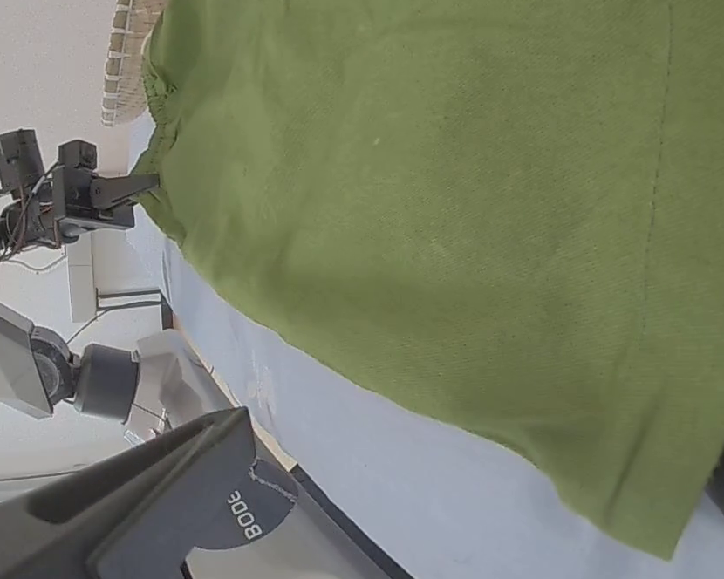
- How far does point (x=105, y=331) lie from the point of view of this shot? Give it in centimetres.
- Point (x=105, y=331) sits about 339.2 cm away.
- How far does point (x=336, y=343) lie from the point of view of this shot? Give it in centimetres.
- Point (x=336, y=343) sits about 14.8 cm away.
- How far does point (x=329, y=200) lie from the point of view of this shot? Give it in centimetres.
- Point (x=329, y=200) sits about 15.4 cm away.
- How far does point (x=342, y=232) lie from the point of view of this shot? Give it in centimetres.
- Point (x=342, y=232) sits about 14.9 cm away.
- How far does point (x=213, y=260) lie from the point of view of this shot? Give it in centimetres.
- Point (x=213, y=260) sits about 25.8 cm away.
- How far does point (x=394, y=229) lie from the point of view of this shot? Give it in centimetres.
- Point (x=394, y=229) sits about 12.6 cm away.
